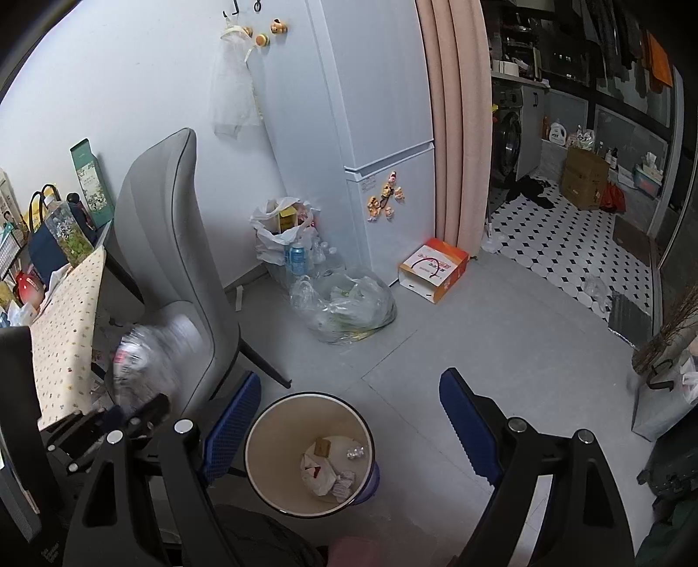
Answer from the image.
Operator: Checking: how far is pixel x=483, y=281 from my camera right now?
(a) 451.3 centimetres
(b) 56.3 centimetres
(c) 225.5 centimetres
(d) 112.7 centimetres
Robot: d
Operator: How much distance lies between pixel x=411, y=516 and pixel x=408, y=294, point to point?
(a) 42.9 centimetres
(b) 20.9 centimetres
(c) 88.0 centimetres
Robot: c
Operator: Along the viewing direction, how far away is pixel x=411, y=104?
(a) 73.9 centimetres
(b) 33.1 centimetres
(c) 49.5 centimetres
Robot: a
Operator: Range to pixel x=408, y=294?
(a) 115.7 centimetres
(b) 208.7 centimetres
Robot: a
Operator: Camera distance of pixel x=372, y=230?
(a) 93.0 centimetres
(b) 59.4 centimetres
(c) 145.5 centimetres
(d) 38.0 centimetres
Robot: a
